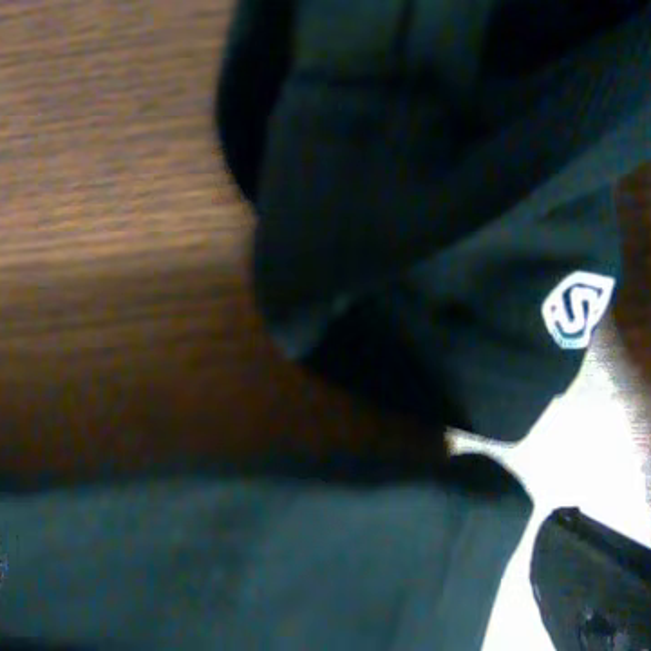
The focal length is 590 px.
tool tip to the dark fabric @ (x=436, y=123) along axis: 6 cm.
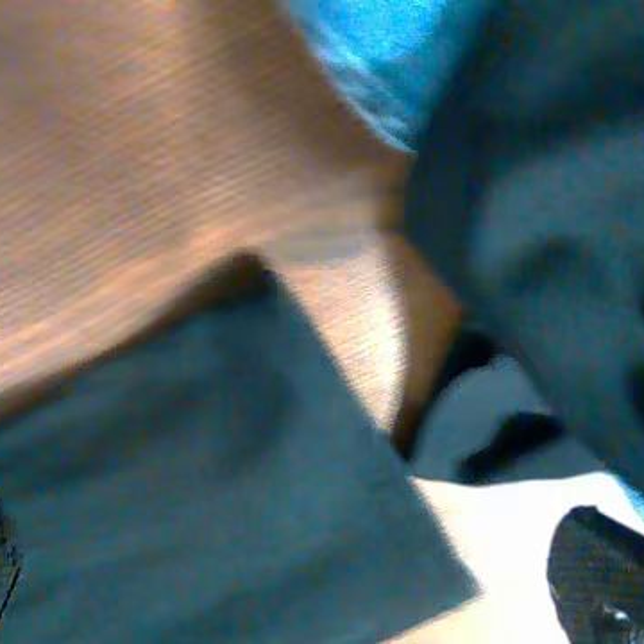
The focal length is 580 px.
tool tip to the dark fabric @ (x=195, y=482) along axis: 8 cm.
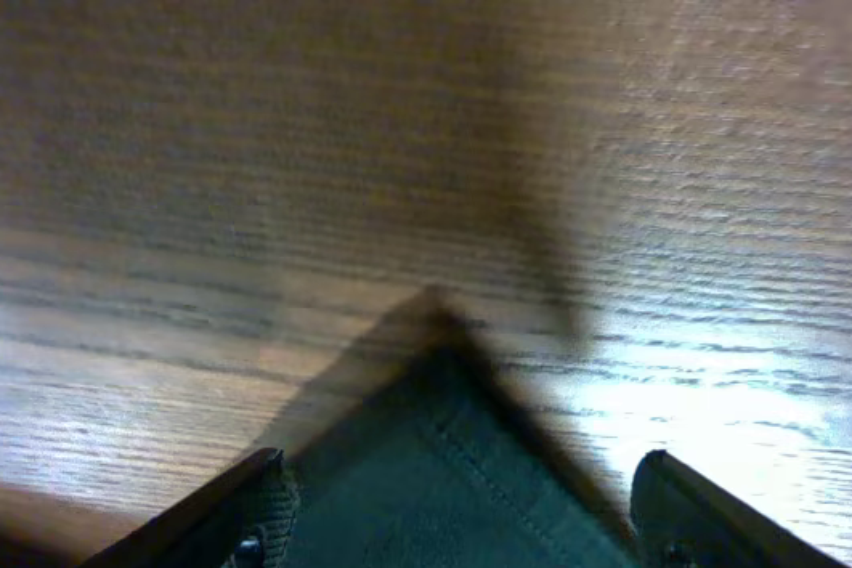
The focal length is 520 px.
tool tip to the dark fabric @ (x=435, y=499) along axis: 2 cm.
